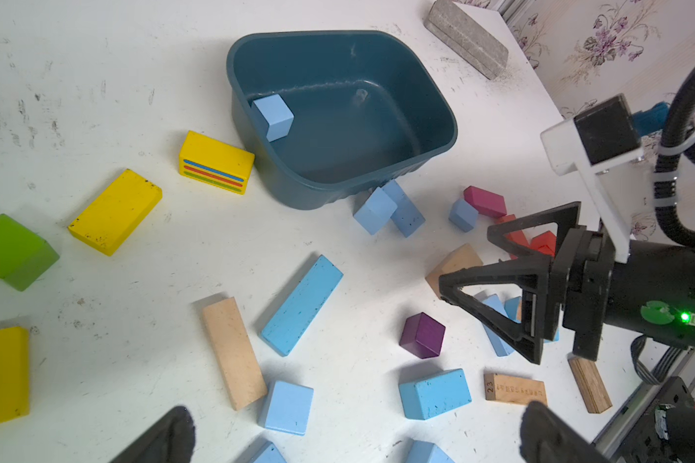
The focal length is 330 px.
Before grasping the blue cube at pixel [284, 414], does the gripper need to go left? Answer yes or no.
Yes
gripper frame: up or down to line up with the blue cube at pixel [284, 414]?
It's down.
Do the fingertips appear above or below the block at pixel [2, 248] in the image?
In the image, the fingertips are below the block at pixel [2, 248].
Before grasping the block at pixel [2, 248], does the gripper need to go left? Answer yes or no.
Yes
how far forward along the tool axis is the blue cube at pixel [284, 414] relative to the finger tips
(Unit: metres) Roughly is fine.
Roughly 0.09 m ahead of the tips.
